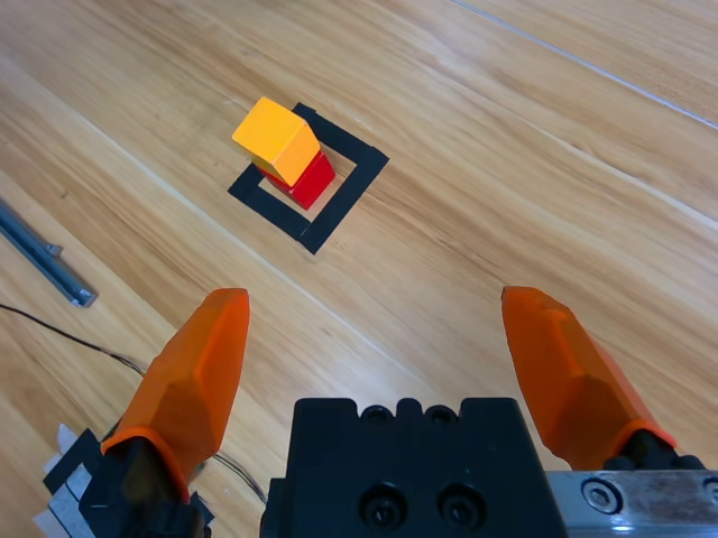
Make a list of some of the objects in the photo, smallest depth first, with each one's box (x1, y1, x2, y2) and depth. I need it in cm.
- gray metal bar: [546, 471, 718, 538], 7.1 cm
- orange cube: [232, 98, 321, 187], 29.7 cm
- red cube: [260, 151, 335, 210], 34.5 cm
- black tape square: [43, 429, 102, 494], 35.7 cm
- black tape square: [229, 103, 388, 254], 36.9 cm
- gray metal bar: [0, 200, 96, 307], 38.8 cm

